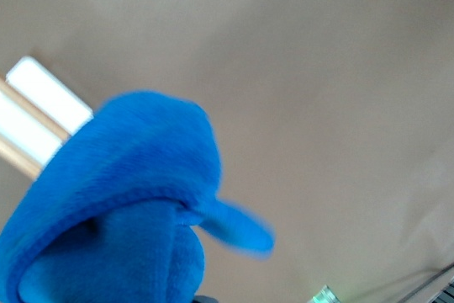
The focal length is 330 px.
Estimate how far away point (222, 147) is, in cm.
51.9
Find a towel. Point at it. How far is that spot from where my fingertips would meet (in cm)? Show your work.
Where the fingertips would meet: pixel (174, 281), depth ≈ 16.4 cm
Towel: pixel (117, 223), depth ≈ 11.2 cm
Ahead = object depth - fingertip depth = 11.2 - 16.4 = -5.2 cm
Right of the fingertips ≈ -1.6 cm
Down from the fingertips ≈ -4.0 cm
Distance = √(ahead² + right² + down²) = √((-5.2)² + (-1.6)² + (-4.0)²) = 6.8 cm
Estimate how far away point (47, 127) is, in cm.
34.6
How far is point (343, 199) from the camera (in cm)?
60.6
